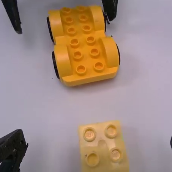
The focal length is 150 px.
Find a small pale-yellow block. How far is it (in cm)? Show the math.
Location: (103, 148)
Edge pixels: (80, 149), (124, 146)
Apparent size = sqrt((124 - 80)**2 + (149 - 146)**2) = 44 px
True size ~ 3.1 cm
Distance from the camera = focal length * true size / apparent size = 150 * 3.1 / 44 = 10.6 cm
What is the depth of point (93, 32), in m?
0.154
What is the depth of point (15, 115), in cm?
13.1
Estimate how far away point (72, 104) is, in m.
0.138
